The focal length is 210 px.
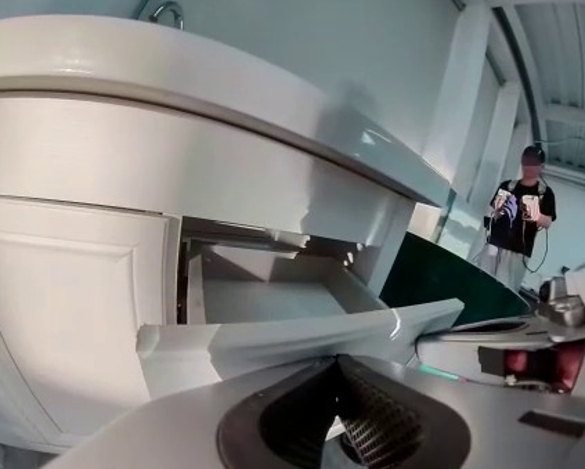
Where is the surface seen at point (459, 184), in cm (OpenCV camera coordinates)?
(132.8, -45.1, 135.4)

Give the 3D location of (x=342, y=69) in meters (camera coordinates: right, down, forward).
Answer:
(0.174, -0.686, 0.741)

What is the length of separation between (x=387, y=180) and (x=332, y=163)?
72 mm

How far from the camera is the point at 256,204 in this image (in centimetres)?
20.5

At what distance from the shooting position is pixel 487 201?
1.329m

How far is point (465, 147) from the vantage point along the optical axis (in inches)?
48.87

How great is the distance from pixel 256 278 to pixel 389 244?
21.9cm

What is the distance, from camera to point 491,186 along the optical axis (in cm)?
130.3

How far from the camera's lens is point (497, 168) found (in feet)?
4.152

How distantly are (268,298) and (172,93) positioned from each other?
0.261 metres

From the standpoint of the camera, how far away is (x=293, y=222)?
0.228 m

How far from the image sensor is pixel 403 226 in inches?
12.04

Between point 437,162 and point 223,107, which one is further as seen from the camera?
point 437,162

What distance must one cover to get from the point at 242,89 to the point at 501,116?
7.813ft

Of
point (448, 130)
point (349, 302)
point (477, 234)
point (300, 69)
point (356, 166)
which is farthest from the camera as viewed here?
point (477, 234)

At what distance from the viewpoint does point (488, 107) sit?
1.214m

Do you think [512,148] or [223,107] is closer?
[223,107]

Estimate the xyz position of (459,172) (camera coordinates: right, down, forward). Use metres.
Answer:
(1.282, -0.538, 1.303)

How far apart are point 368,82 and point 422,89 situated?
41.3 cm

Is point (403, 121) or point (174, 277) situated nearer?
point (174, 277)

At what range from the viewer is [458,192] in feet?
4.521

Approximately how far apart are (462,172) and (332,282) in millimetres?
1713

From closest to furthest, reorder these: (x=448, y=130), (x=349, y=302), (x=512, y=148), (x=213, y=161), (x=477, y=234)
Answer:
1. (x=213, y=161)
2. (x=349, y=302)
3. (x=448, y=130)
4. (x=477, y=234)
5. (x=512, y=148)
